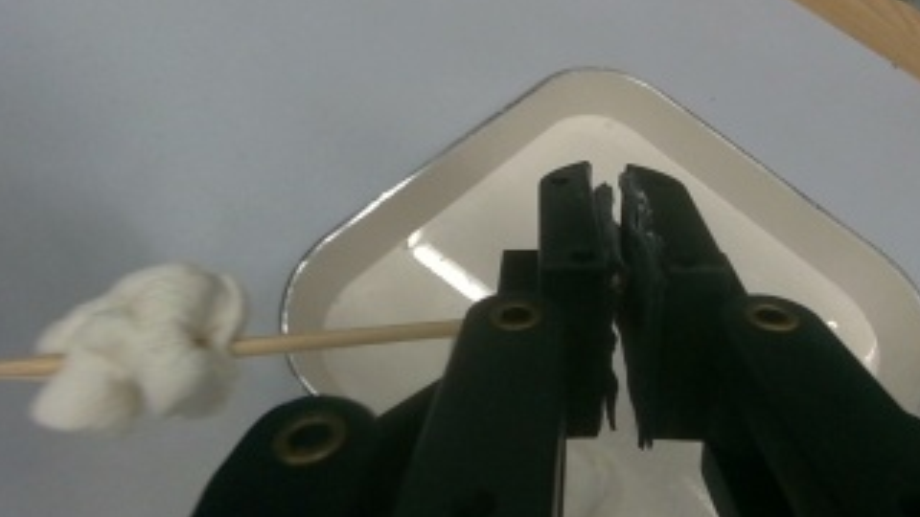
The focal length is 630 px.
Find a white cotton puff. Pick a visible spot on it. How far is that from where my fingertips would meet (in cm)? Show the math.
Where the fingertips would meet: pixel (594, 222), depth ≈ 11.2 cm
White cotton puff: pixel (142, 340), depth ≈ 7.2 cm
Ahead = object depth − fingertip depth = 7.2 − 11.2 = -4.0 cm
Right of the fingertips ≈ -5.6 cm
Down from the fingertips ≈ 1.1 cm
Total distance = √(ahead² + right² + down²) = √((-4.0)² + (-5.6)² + 1.1²) = 7.0 cm
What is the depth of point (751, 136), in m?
0.25
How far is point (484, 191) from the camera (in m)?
0.21
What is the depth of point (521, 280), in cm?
8.4
